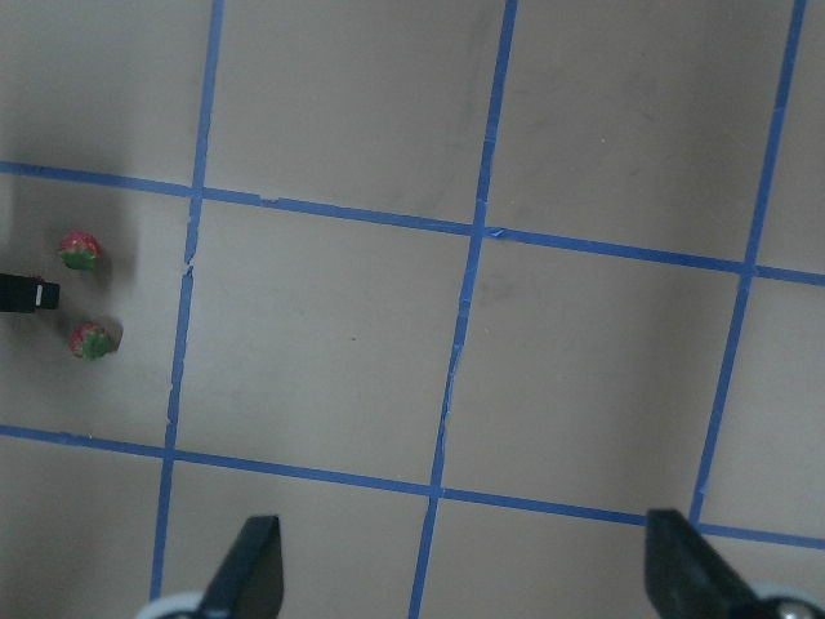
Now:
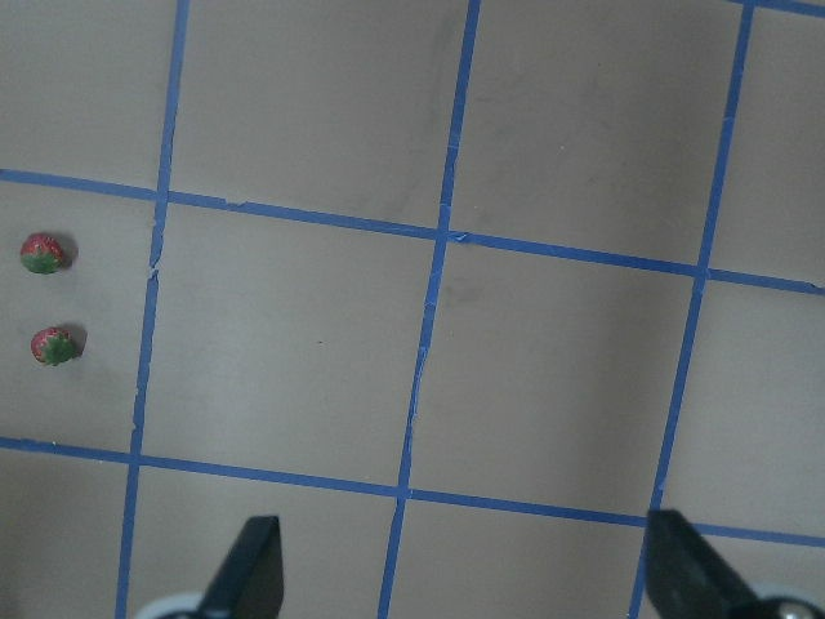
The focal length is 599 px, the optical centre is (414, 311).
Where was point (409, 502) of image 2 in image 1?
[441, 501]
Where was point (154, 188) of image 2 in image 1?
[189, 185]
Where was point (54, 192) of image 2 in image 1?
[91, 189]
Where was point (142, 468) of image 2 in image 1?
[176, 463]
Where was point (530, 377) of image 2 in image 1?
[567, 376]
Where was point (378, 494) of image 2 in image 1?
[410, 493]
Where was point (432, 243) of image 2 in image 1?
[467, 239]
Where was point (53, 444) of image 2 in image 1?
[90, 438]
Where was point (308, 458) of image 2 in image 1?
[341, 456]
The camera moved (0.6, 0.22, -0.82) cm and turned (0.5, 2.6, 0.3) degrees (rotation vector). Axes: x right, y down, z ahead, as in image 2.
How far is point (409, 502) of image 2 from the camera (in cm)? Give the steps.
Match in image 1: (441, 501)
Lens distortion: small
Without the rotation = (441, 501) rotated by (-0.5, -2.6, -0.3) degrees = (415, 506)
Disparity in x = 415 − 409 = 6 px, too small to triangulate
Depth by eye ≈ 55.8 cm
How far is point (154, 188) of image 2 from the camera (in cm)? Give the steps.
Match in image 1: (189, 185)
Lens distortion: small
Without the rotation = (189, 185) rotated by (-0.5, -2.6, -0.3) degrees = (157, 189)
Disparity in x = 157 − 154 = 3 px, too small to triangulate
Depth by eye ≈ 51.5 cm
